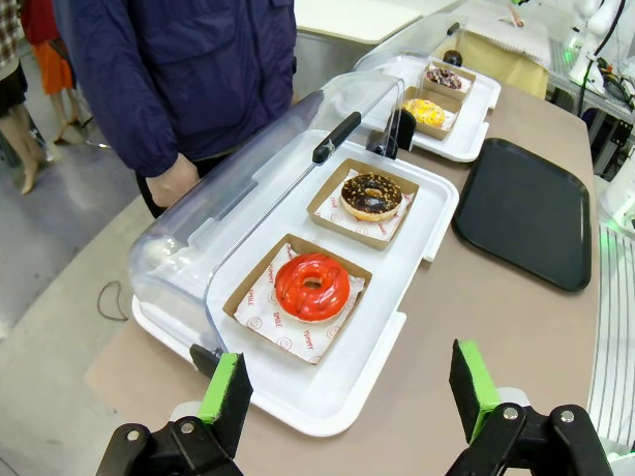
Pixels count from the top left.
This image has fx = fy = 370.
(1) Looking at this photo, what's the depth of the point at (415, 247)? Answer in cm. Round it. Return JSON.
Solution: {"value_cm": 53}
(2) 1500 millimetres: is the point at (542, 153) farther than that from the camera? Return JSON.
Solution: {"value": false}
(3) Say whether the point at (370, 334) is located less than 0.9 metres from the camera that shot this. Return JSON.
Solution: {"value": true}
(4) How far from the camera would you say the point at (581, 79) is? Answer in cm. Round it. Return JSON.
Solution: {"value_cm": 147}
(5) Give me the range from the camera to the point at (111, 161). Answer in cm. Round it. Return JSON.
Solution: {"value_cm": 209}
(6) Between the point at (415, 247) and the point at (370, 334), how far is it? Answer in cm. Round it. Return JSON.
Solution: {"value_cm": 16}
